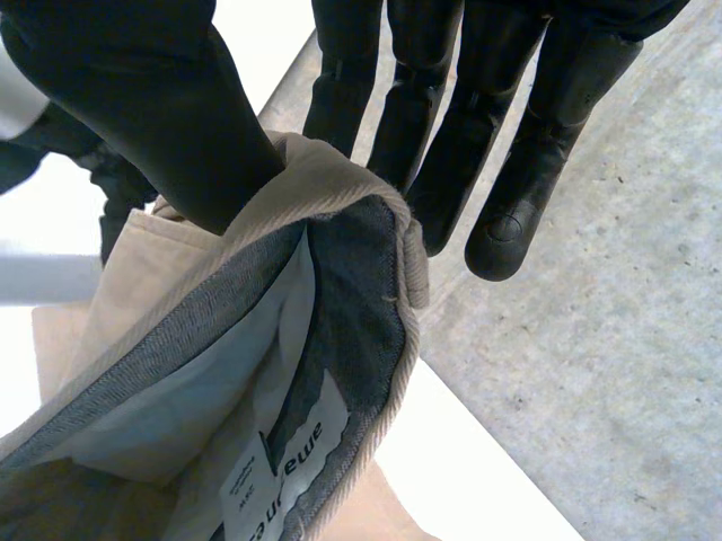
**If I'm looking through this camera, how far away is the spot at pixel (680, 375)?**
61.2 centimeters

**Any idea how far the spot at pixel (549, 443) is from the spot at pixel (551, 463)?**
3.1 centimeters

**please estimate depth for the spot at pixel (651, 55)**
63.5 centimeters

